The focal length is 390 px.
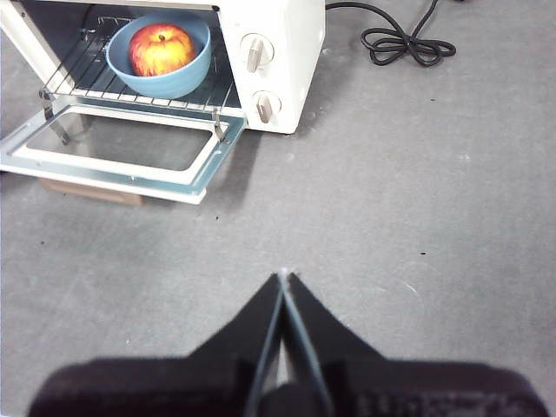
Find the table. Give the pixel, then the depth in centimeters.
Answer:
(418, 218), 46.3 centimeters

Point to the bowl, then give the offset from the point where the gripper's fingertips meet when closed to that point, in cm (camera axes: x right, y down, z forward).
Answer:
(161,78), offset (-13.0, -16.1, 27.8)

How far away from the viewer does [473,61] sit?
59.3 centimetres

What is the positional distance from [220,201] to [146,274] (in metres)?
0.125

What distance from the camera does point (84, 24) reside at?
510mm

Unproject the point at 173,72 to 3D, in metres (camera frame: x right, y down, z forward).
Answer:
(-0.117, -0.142, 0.413)

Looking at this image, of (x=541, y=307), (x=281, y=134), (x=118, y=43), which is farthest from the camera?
(x=281, y=134)

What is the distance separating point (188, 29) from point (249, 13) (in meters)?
0.099

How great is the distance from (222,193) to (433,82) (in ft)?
1.144

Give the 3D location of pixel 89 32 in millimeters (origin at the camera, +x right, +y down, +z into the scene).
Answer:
(-257, -230, 518)

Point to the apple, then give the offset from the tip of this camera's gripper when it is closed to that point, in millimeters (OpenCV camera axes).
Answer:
(161,48), offset (-134, -198, 292)

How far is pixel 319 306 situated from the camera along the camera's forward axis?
0.341 ft

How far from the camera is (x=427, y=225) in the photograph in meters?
0.457

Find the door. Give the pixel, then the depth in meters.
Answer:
(112, 178), 0.397 meters

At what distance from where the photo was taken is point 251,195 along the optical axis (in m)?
0.501

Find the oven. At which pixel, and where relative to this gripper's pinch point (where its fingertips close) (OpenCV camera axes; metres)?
(279, 36), offset (-0.006, -0.197, 0.258)

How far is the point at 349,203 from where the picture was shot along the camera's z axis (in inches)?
18.98

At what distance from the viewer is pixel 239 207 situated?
49.3cm

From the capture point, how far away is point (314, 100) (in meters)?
0.580

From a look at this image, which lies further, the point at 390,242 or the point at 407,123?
the point at 407,123

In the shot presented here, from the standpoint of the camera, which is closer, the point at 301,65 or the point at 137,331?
the point at 137,331

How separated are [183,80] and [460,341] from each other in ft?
1.286
